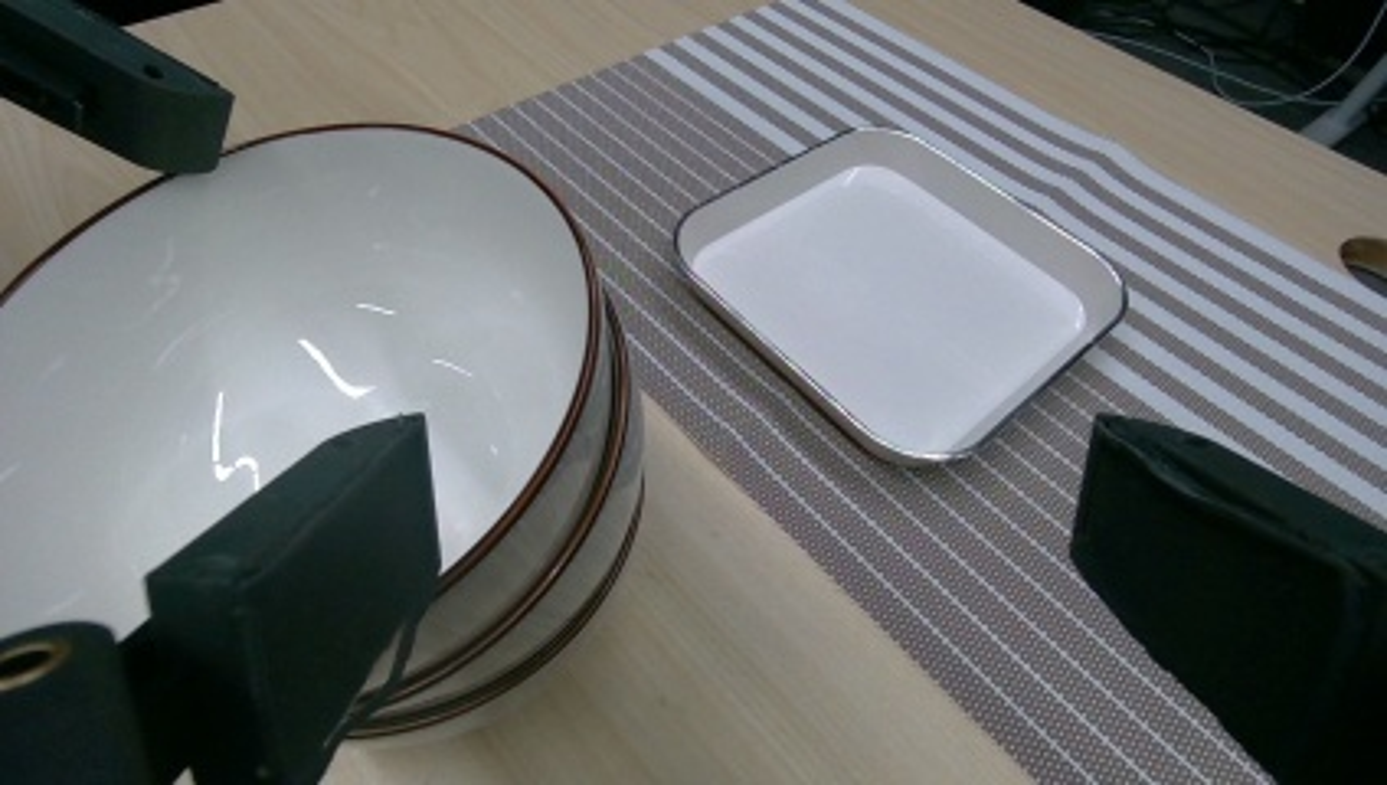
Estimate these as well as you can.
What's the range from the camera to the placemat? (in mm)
304 millimeters
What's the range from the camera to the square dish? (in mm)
306 millimeters
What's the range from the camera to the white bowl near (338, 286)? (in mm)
168 millimeters
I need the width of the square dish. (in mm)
148 millimeters
